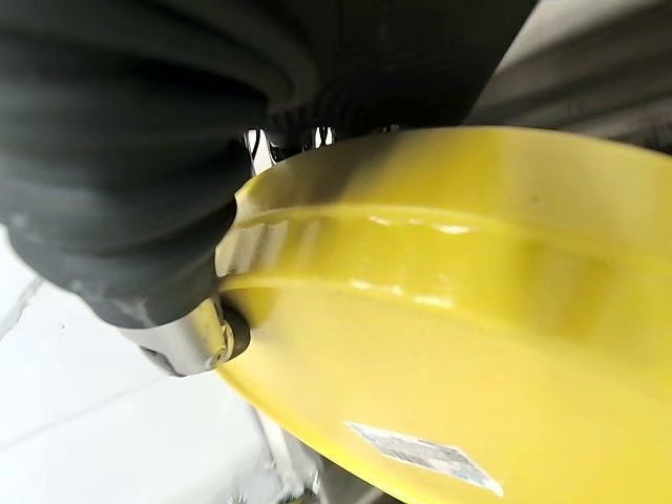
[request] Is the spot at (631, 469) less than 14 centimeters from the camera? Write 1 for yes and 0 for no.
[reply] 1
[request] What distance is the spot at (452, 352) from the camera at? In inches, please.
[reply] 3.3 inches.
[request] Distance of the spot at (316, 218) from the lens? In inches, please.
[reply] 2.8 inches.
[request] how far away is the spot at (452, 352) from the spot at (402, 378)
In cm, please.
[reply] 2.6 centimeters.
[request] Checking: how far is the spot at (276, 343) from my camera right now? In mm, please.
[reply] 122 millimeters.
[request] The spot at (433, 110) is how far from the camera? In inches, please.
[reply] 2.9 inches.
